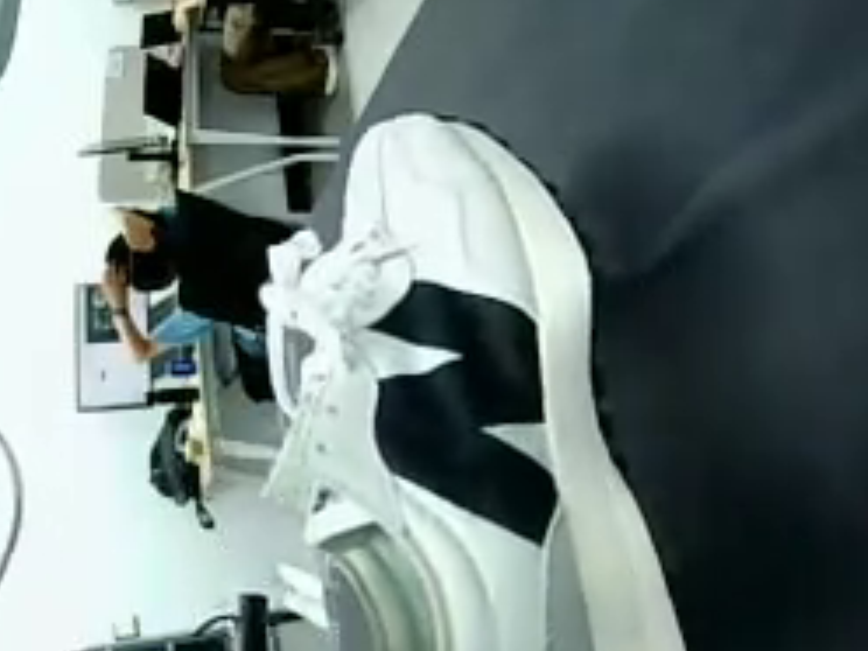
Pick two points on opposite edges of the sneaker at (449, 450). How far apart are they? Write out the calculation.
Physical size ≈ 12.0 cm
Edges: (274, 495), (597, 414)
Size in pixels = √((597 − 274)² + (495 − 414)²) = 333 px
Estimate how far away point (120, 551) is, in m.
2.932
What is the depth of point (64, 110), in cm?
328.9
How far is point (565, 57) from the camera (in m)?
0.446
